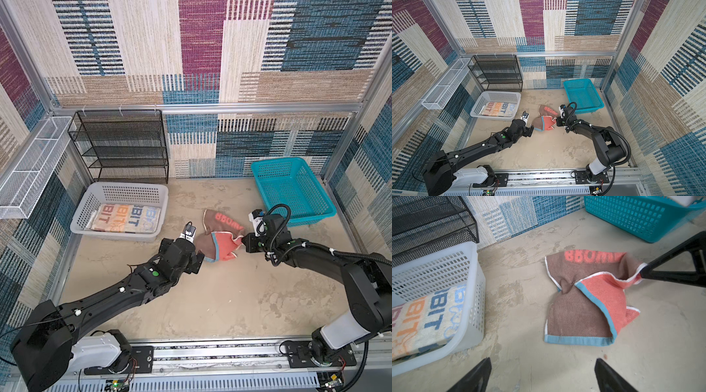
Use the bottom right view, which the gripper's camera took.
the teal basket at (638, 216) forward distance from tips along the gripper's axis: 28.1 centimetres.
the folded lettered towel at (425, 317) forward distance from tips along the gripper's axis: 14.4 centimetres.
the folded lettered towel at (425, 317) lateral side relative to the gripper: Left.
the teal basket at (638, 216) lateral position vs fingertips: Right 26.2 centimetres.
